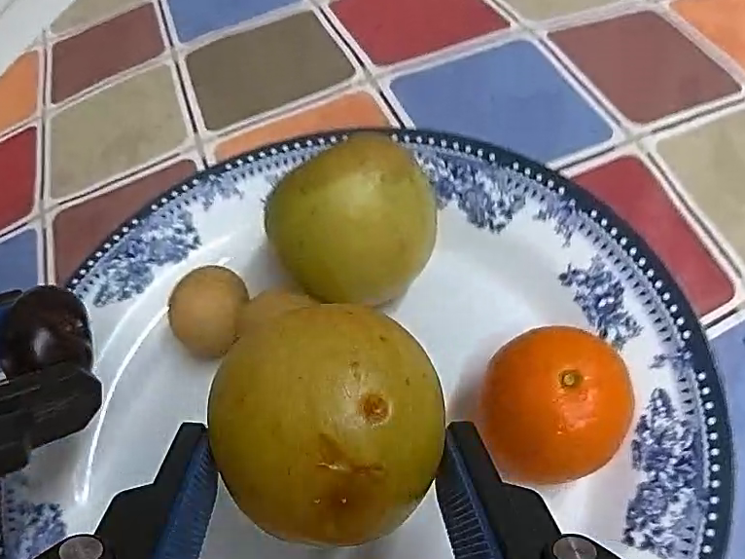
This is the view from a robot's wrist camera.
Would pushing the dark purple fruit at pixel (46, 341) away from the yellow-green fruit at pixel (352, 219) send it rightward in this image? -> no
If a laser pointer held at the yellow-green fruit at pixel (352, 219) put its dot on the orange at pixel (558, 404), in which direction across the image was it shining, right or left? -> right
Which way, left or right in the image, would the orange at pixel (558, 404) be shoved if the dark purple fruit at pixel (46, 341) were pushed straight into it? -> right
